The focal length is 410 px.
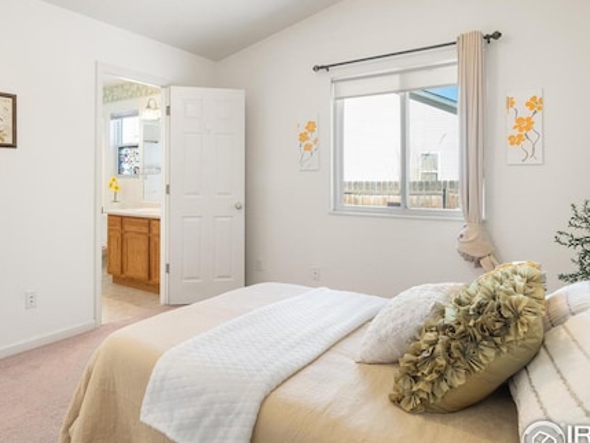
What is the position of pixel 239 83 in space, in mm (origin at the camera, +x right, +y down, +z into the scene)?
(-581, -1445, 4185)

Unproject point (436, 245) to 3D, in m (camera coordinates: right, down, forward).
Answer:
(1.08, 0.17, 3.37)

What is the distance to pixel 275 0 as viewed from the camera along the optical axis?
3328 millimetres

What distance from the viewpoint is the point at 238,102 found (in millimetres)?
3952

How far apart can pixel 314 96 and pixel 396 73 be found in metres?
0.74

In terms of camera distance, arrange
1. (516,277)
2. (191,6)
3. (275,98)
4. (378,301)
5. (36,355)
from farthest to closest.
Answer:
(275,98), (191,6), (36,355), (378,301), (516,277)

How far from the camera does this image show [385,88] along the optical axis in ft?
11.6

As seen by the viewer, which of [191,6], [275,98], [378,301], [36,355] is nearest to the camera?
[378,301]

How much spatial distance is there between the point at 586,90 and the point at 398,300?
2334 mm

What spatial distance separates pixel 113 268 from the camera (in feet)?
14.9

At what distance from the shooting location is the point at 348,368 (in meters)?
1.38

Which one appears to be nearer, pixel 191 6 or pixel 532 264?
pixel 532 264

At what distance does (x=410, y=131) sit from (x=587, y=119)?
1.14 m

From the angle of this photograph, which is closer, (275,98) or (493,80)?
(493,80)

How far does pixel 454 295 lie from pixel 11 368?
2.63 metres

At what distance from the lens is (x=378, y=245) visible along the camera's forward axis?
11.8ft

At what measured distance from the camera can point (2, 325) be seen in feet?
8.59

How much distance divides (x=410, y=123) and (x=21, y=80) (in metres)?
2.98

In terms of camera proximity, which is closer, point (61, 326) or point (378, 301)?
point (378, 301)

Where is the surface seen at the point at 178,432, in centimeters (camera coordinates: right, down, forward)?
(-34, 61, 121)

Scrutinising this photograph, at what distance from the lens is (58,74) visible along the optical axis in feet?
9.28

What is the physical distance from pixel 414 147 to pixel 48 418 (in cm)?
312

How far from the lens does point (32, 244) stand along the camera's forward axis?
9.07 ft
